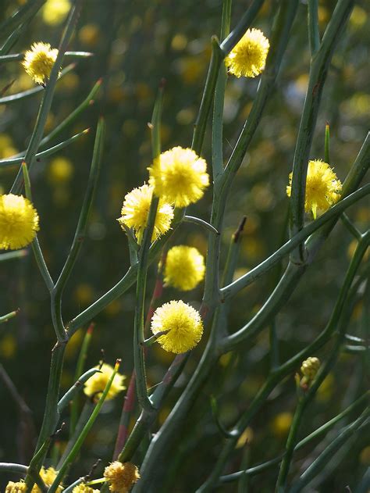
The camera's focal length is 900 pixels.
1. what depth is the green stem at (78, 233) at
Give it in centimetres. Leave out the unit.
15.3
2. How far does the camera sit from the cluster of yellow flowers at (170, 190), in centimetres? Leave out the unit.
14.2
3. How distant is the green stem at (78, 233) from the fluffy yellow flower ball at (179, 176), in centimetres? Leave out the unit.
2.2
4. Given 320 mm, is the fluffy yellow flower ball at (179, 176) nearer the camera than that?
yes
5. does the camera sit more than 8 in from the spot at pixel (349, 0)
no
